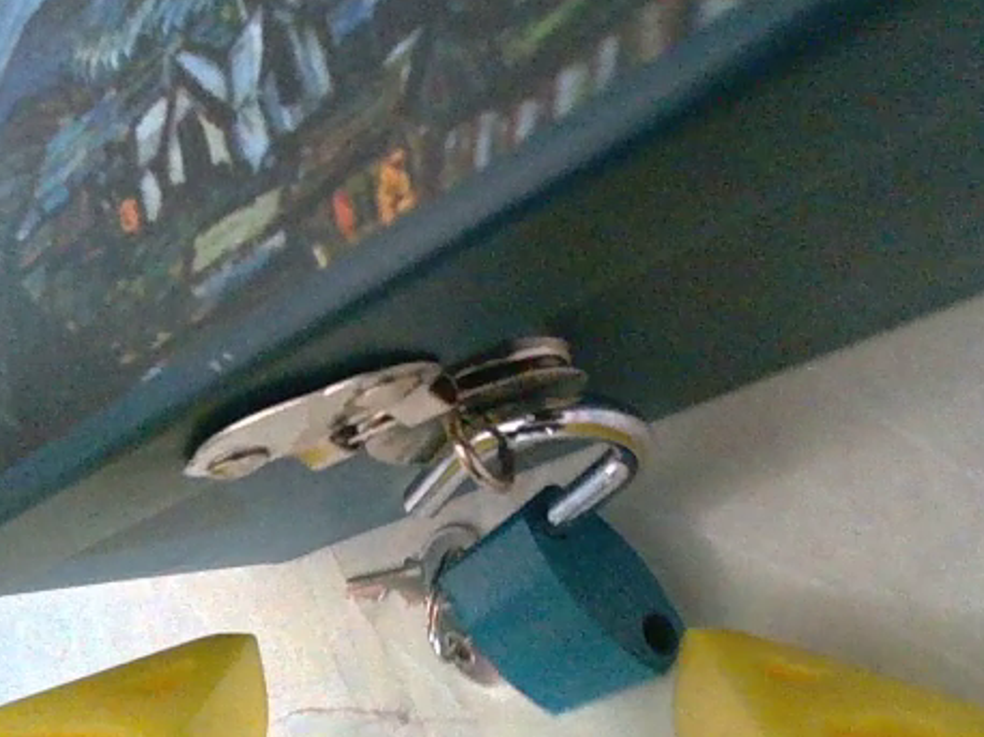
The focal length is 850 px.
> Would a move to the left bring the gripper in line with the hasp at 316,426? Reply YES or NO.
YES
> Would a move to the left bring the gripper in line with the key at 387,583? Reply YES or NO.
YES
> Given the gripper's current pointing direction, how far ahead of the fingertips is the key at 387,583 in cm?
about 3.9 centimeters
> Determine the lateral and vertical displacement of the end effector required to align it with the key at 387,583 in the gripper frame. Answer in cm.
1.2 centimeters to the left, then 2.1 centimeters down
